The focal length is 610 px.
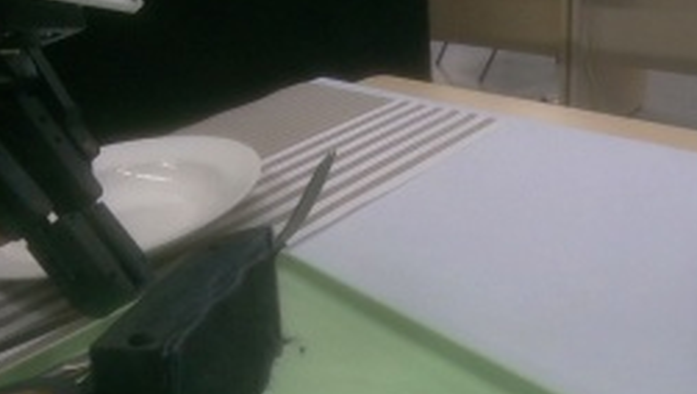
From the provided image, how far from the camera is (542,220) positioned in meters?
0.404

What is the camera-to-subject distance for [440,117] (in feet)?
1.965

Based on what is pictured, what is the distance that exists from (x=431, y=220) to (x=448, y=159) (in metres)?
0.099

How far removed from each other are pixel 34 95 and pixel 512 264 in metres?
0.261

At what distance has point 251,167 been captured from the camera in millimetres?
471

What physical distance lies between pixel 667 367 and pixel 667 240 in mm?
117

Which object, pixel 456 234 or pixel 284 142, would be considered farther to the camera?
pixel 284 142

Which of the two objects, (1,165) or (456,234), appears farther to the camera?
(456,234)

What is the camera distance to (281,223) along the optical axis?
457mm

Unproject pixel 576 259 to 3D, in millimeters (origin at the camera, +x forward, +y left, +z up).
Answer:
(358, -141, -39)

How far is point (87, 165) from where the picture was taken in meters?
0.278

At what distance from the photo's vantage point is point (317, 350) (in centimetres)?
31.9

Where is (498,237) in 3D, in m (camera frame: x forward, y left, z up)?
(0.395, -0.101, -0.027)

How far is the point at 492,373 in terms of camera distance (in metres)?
0.274

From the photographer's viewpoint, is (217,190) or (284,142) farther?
(284,142)

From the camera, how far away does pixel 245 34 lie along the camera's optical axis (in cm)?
81.6

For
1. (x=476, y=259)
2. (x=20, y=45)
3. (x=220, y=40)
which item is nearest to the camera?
(x=20, y=45)

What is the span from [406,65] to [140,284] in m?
1.189

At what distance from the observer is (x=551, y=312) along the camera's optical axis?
1.047ft

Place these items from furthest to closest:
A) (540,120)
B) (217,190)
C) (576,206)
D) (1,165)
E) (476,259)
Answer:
1. (540,120)
2. (217,190)
3. (576,206)
4. (476,259)
5. (1,165)

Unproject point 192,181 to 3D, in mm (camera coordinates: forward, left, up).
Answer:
(508, 121, 12)

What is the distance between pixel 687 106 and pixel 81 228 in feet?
5.282

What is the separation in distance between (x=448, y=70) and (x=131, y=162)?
1.719 meters
